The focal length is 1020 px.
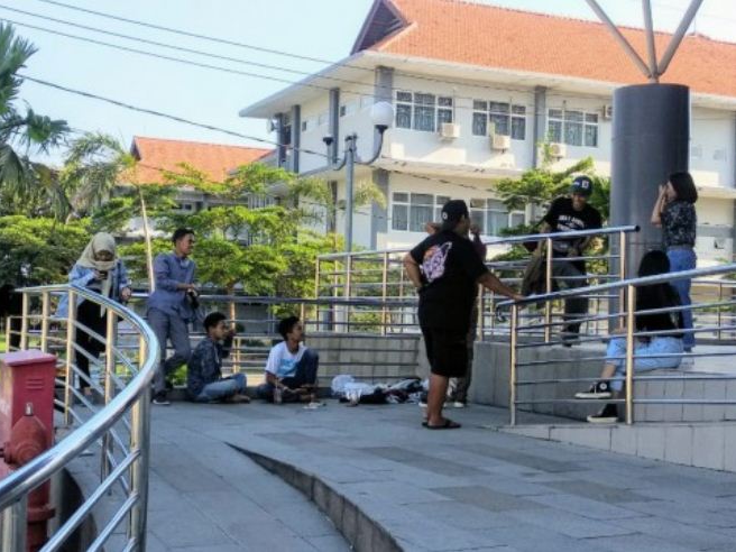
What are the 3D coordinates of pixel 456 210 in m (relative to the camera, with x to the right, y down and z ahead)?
(0.69, -0.51, 7.96)

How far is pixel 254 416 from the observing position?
9.18 meters

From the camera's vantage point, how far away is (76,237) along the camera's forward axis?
34.3 metres

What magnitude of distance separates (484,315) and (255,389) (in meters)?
2.57

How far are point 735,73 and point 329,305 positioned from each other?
102 feet

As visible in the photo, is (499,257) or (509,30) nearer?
(499,257)

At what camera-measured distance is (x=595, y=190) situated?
88.1 ft

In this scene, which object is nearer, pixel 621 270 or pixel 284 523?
pixel 284 523

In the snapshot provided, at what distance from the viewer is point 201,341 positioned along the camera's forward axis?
10.7 meters

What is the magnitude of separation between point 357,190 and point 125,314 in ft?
83.3

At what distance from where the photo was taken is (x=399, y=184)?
3389cm

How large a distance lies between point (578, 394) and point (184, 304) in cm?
417

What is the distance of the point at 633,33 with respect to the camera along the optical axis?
39.0 meters

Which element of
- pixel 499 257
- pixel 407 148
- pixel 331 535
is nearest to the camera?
pixel 331 535

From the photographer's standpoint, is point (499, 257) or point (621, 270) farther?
point (499, 257)

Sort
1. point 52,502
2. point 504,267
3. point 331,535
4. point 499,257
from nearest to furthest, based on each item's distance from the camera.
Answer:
point 331,535
point 52,502
point 504,267
point 499,257

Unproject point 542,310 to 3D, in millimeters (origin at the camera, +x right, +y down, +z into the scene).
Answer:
(1936, 380, 11320)

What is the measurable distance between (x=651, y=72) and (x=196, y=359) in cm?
556

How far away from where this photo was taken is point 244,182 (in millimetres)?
30881

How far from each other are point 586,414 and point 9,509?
6687mm

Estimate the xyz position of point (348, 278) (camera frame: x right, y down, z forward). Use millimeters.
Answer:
(-270, 39, 14108)

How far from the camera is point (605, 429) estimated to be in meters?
7.13

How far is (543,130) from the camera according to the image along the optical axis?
3484cm
